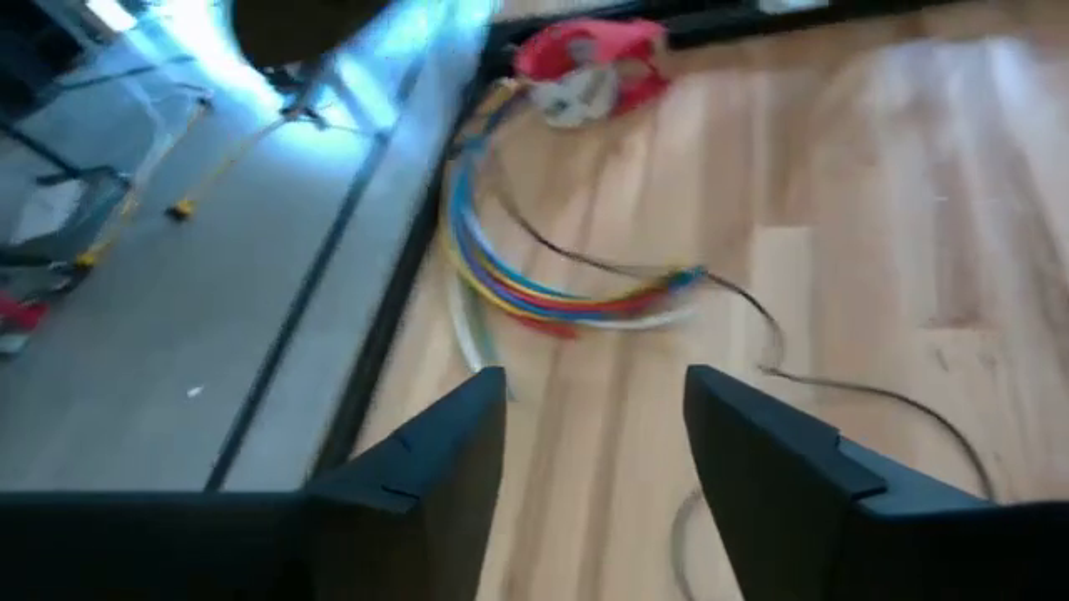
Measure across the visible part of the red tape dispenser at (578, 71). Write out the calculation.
Physical size ≈ 12.0 cm
Opposite edges: (529, 86), (661, 46)
Size in the image = √((661 - 529)² + (86 - 46)²) = 138 px
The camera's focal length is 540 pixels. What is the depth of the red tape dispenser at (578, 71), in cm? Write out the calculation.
Depth = focal length × physical size / size in the image = 540 × 12.0 / 138 = 47.0 cm
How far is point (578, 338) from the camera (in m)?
0.39
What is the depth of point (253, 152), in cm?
245.7
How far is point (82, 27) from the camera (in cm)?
346.8
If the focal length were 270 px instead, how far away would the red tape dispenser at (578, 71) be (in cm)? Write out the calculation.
Depth = focal length × physical size / size in the image = 270 × 12.0 / 138 = 23.5 cm
